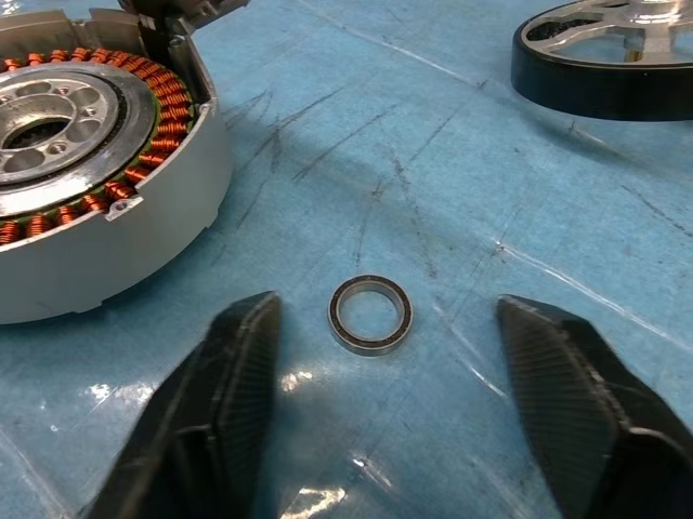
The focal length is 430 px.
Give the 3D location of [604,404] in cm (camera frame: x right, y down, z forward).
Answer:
(3.9, 2.1, 6.4)

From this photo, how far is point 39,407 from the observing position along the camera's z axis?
0.302 ft

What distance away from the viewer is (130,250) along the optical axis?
9.2 cm

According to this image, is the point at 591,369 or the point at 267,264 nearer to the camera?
the point at 591,369

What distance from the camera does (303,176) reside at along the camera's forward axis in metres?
0.133

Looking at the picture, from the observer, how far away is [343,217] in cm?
12.3

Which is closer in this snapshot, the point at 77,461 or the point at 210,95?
the point at 77,461

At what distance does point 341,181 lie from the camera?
0.132 m

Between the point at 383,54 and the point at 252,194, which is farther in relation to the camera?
the point at 383,54

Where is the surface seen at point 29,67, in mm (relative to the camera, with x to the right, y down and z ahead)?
(-90, -57, 122)

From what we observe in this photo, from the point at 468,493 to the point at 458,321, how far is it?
3.7 centimetres

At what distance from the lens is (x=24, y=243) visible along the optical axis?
0.078m

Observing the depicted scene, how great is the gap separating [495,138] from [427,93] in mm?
33

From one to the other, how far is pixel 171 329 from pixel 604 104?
0.439ft

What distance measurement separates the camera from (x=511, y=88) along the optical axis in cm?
16.0

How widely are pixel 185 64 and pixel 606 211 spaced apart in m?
0.131

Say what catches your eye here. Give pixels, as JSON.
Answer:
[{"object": "small ring", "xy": [370, 315]}]

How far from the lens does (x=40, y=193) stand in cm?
9.5
